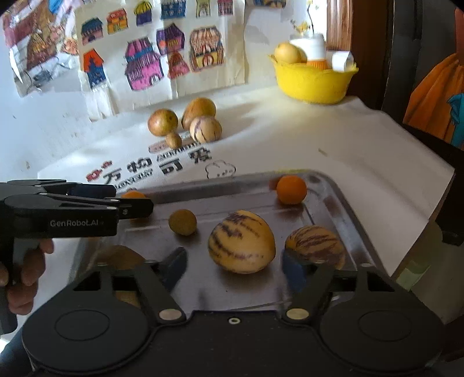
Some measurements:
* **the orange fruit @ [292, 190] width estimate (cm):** 3.4
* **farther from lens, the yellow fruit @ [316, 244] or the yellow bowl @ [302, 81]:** yellow bowl
